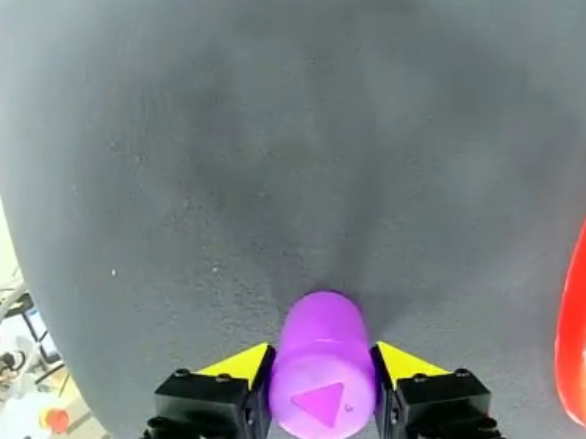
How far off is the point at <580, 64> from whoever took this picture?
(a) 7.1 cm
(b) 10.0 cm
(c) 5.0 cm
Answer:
(b) 10.0 cm
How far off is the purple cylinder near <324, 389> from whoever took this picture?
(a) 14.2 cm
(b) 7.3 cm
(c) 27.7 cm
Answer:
(b) 7.3 cm
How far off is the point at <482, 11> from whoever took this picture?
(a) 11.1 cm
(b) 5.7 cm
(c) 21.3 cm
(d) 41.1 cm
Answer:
(a) 11.1 cm
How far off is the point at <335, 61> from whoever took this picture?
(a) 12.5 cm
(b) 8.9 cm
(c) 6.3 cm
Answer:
(a) 12.5 cm
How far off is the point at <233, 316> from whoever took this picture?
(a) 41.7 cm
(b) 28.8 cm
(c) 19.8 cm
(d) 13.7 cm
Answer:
(d) 13.7 cm
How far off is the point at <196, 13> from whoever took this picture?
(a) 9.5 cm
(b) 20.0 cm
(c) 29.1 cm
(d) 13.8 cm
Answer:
(d) 13.8 cm
